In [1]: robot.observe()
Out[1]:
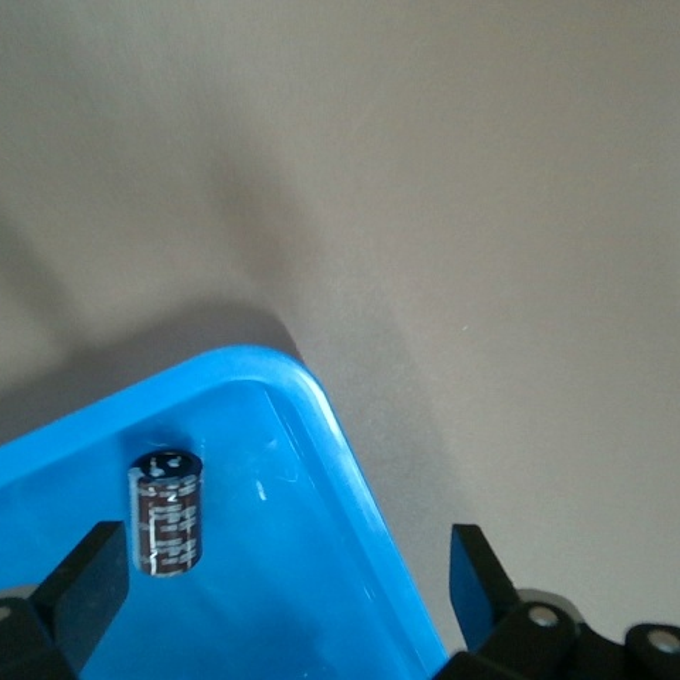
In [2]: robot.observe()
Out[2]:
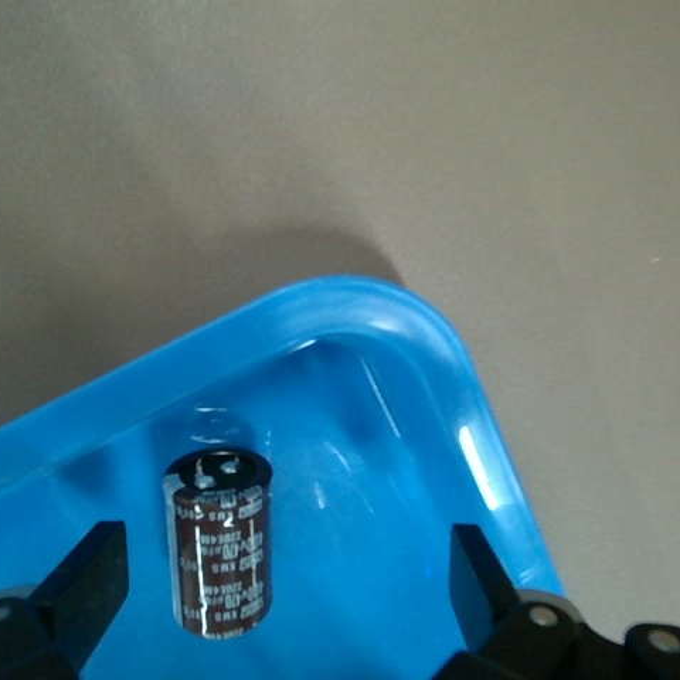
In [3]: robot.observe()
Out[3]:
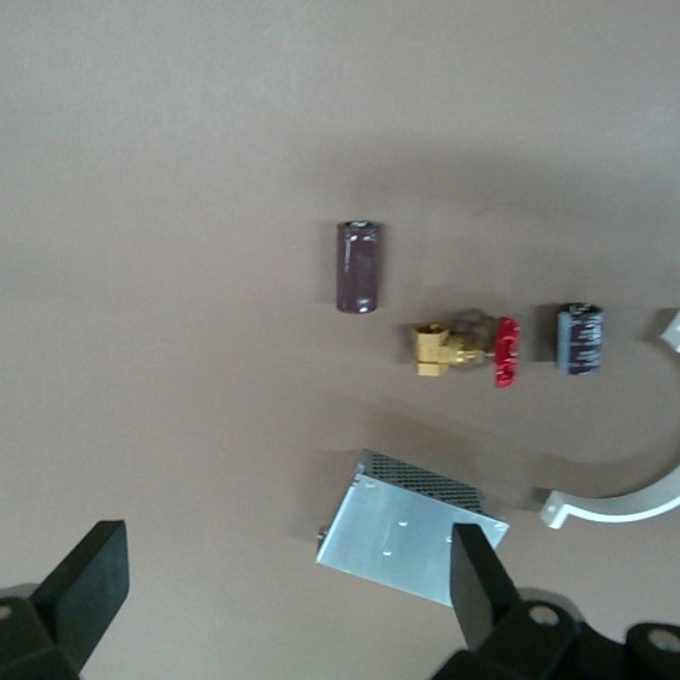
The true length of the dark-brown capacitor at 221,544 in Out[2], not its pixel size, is 0.054 m.
